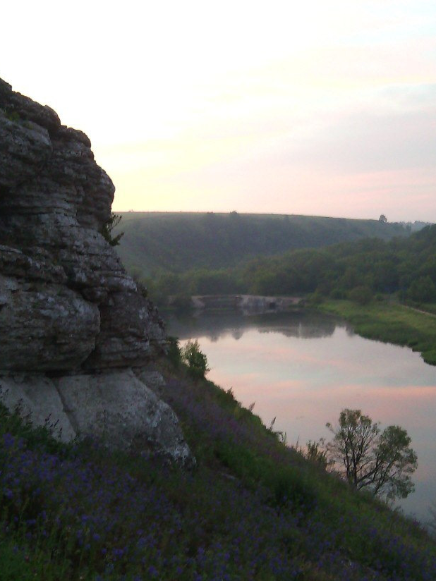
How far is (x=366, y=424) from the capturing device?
68.2 feet

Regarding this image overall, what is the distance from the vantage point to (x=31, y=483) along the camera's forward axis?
3840mm

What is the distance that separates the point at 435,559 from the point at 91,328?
4.66 m

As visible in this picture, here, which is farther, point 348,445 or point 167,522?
point 348,445

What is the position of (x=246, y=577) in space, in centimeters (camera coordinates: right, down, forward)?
(19, 195, 407)

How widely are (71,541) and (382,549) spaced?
13.6 feet

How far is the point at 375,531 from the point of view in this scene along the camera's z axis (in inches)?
274

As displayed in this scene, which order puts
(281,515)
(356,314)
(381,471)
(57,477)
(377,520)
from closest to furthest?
(57,477), (281,515), (377,520), (381,471), (356,314)

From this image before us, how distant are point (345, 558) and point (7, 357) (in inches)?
151

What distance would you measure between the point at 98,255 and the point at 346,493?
21.0 ft

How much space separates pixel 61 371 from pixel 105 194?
252 cm

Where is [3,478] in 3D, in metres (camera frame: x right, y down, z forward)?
(-1.33, 1.17, 3.69)

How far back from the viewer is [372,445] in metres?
20.9

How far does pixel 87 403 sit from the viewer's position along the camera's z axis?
6375mm

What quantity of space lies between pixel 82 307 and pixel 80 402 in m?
1.00

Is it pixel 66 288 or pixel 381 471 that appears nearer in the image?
pixel 66 288

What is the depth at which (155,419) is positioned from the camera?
675cm

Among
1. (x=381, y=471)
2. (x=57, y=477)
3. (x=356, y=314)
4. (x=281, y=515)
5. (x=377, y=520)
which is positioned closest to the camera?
(x=57, y=477)

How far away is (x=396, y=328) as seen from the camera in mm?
57033

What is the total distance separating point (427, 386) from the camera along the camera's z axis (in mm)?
35295

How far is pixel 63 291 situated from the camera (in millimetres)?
6204

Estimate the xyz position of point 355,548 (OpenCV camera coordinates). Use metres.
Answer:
(1.44, 2.70, 6.31)

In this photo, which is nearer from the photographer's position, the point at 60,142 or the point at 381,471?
the point at 60,142
